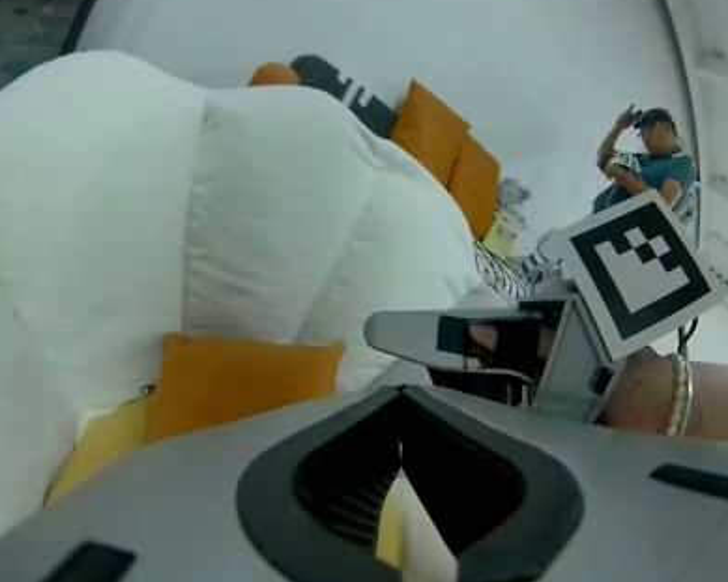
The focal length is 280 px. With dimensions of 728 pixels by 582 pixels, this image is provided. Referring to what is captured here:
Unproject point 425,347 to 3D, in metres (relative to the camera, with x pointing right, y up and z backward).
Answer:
(0.033, -0.031, -0.151)

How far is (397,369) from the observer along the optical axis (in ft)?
1.38

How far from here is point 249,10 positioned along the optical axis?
2.631 feet

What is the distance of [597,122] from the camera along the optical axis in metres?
1.36

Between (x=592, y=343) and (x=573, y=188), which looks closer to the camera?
(x=592, y=343)

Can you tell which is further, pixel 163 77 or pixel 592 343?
pixel 163 77

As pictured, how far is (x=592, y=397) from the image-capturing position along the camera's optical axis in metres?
0.09

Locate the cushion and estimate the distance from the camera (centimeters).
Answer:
(236, 380), 23.8 centimeters

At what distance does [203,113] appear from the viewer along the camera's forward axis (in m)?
0.25

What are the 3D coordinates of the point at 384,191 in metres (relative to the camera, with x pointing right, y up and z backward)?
(0.027, 0.138, -0.374)

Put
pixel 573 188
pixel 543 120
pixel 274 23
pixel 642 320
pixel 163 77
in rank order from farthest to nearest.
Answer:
pixel 573 188
pixel 543 120
pixel 274 23
pixel 163 77
pixel 642 320

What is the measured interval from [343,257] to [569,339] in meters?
0.30

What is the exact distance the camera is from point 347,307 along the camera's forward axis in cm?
37.0

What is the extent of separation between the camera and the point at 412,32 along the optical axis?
3.143 ft

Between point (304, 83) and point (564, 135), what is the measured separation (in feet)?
5.45

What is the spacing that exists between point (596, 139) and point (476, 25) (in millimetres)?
1286

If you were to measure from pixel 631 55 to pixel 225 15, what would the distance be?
2563mm

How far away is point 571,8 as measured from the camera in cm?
84.6
